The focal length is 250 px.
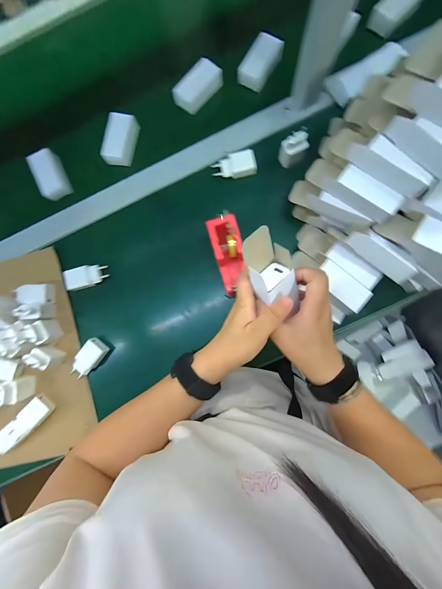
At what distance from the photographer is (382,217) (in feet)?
1.245

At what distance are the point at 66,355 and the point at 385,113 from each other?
64.8 centimetres

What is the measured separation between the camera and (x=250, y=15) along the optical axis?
2.061 ft

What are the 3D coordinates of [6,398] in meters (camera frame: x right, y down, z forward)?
(-0.376, 0.183, 0.446)

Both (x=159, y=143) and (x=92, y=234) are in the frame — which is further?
(x=159, y=143)

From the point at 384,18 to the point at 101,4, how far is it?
61.5 centimetres

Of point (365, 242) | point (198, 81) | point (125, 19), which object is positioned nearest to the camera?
point (365, 242)

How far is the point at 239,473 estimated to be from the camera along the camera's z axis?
199mm

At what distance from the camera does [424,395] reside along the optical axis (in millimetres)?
768

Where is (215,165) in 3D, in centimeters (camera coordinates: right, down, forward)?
(-1.0, -25.0, 49.3)

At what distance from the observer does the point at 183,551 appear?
14.2 centimetres

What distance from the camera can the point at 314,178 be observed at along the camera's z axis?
15.83 inches

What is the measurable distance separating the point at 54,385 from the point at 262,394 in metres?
0.413

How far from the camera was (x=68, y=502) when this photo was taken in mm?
205

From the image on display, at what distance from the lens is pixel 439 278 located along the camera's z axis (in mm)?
399

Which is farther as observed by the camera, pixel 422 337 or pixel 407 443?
pixel 422 337

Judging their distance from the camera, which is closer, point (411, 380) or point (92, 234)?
point (92, 234)

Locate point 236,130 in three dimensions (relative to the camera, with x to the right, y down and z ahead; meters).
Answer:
(0.034, -0.355, 0.550)

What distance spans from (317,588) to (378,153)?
42.0 centimetres

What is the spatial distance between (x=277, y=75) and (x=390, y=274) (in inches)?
26.01

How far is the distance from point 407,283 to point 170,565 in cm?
50.4

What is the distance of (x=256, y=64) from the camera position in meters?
0.497

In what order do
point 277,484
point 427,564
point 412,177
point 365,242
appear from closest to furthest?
point 427,564
point 277,484
point 412,177
point 365,242
